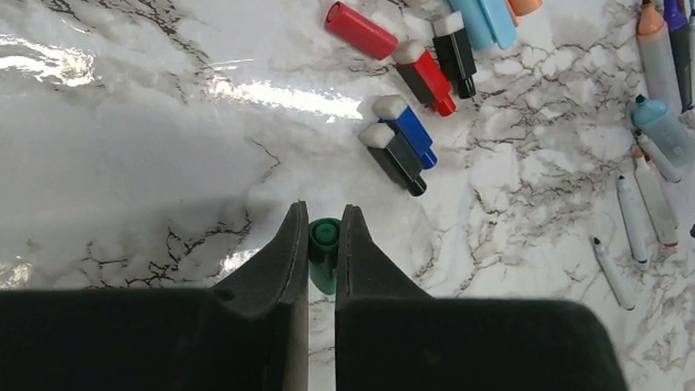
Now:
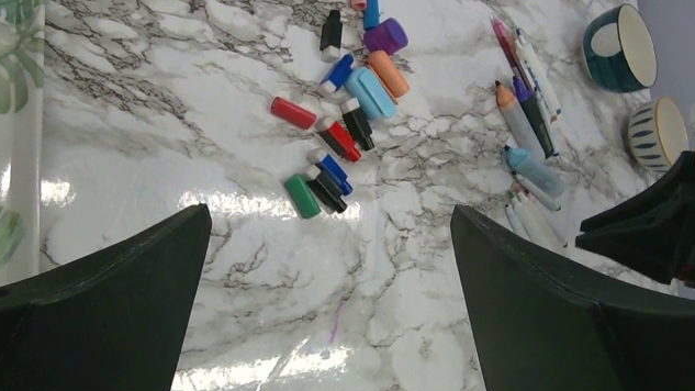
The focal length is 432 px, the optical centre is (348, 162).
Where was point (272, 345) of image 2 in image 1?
hidden
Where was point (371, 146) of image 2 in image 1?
[472, 93]
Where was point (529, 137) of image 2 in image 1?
[669, 84]
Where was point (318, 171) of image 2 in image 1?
[391, 135]
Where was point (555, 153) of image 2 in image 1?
[691, 106]
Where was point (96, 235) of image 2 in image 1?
[15, 241]
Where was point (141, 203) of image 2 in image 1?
[97, 184]
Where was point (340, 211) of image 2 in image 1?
[417, 194]
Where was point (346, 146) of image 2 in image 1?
[437, 92]
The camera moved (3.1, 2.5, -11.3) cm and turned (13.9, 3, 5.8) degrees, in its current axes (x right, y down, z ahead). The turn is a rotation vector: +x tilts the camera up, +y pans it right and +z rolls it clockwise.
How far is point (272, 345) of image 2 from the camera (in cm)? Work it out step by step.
Same point in image 1: hidden, so can't triangulate
Estimated depth ≈ 27.1 cm
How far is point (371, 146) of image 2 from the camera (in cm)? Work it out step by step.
Same point in image 1: (472, 93)
Lens distortion: small
Without the rotation = (472, 93) rotated by (-13.9, -3, -5.8) degrees = (444, 188)
Parallax in x = 444 - 371 = 73 px
Pixels from centre = 444 - 348 = 96 px
Depth = (focal length × move right - pixels from centre × move ahead) / parallax = (432 × 3.1 - 96 × (-11.3)) / 73 = (1339.2 - (-1084.8)) / 73 = 2424 / 73 = 33.2 cm
